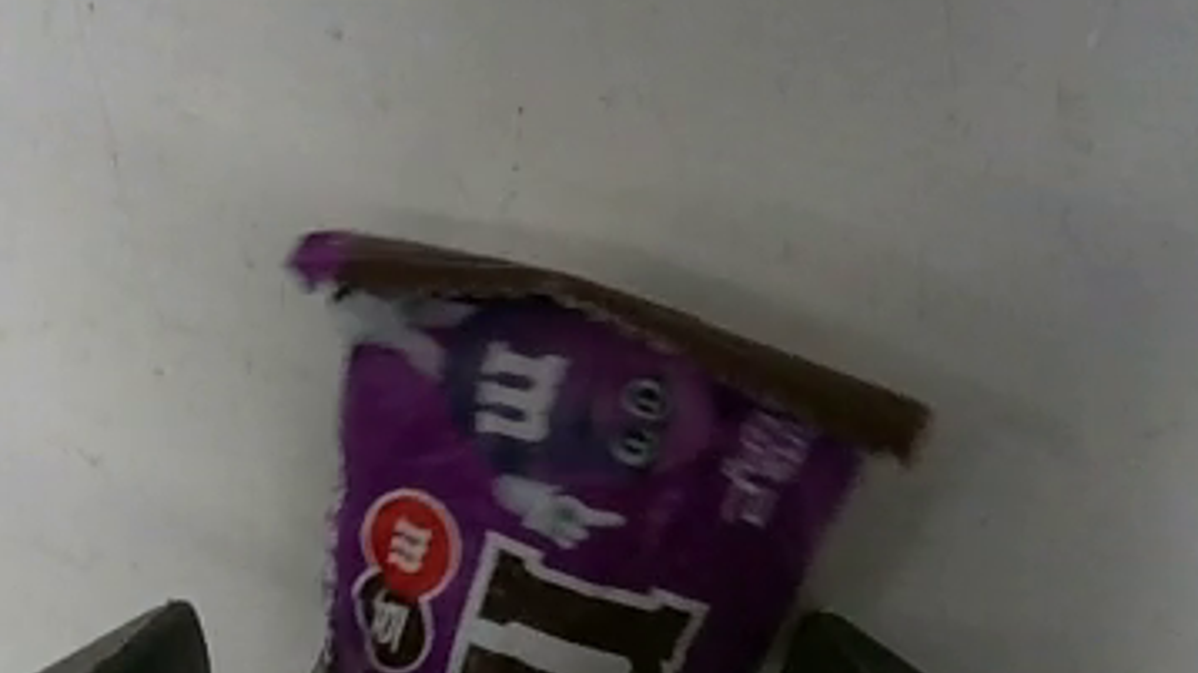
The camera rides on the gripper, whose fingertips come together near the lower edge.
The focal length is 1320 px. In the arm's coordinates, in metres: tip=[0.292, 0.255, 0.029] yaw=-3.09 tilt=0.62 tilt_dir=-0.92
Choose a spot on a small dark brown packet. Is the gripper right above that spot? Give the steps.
Small dark brown packet: pixel (593, 483)
Where the gripper would land: (497, 648)
Error right in the image ≈ 0.018 m
Error up in the image ≈ 0.030 m
Image right, in the arm's axes = (cos(yaw), sin(yaw)) = (cos(-3.09), sin(-3.09)) = (-0.999, -0.052)
Image up, in the arm's axes = (-sin(yaw), cos(yaw)) = (0.052, -0.999)
Move = error right × image right + error up × image up = 0.018 × (-0.999, -0.052) + 0.030 × (0.052, -0.999) = (-0.016, -0.031) m
Goal = tip + move = (0.292, 0.255) + (-0.016, -0.031) = (0.276, 0.224) m
Length of the move = √((-0.016)² + (-0.031)²) = 0.035 m
Lined up (within 0.02 m)? 0.035 ≥ 0.02, so no
